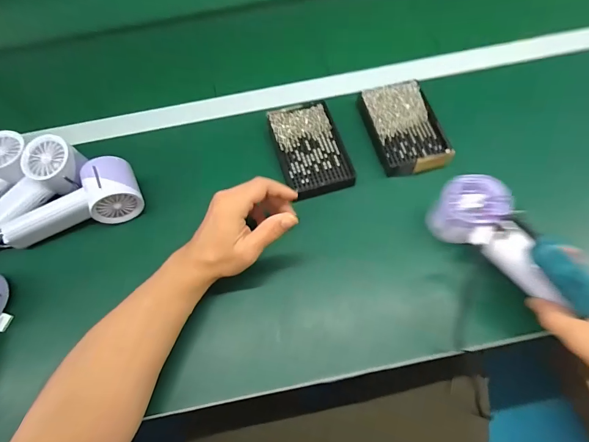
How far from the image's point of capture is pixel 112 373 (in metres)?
0.323

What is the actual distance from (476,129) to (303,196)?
433mm

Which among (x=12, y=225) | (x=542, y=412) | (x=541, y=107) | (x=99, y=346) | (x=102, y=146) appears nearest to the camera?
(x=99, y=346)

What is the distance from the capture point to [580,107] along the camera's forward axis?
0.643 m

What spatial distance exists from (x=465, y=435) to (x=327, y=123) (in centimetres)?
48.7

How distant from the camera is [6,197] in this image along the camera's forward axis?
456mm

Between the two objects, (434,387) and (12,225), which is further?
(434,387)

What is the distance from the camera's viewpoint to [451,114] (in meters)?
0.724

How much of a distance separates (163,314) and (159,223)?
18.8 centimetres

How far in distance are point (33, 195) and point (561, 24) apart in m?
1.245

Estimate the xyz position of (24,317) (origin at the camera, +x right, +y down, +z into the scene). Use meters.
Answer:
(-0.343, 0.122, 0.423)

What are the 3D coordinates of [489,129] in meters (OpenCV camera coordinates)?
(0.367, -0.170, 0.708)

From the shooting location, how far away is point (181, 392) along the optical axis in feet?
1.247

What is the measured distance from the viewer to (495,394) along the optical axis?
1053 millimetres

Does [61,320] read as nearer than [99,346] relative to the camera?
No

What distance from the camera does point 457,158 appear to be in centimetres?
73.2

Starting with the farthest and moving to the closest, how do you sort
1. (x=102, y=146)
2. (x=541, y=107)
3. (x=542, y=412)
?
1. (x=542, y=412)
2. (x=541, y=107)
3. (x=102, y=146)

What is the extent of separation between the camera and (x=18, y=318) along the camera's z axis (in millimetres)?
416

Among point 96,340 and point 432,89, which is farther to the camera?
point 432,89

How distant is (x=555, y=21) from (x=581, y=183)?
1.946 feet

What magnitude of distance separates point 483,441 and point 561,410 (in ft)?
2.459

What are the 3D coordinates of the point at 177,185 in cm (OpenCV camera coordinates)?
(-16.9, -4.8, 50.8)

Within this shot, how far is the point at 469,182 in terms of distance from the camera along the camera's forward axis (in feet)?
1.422
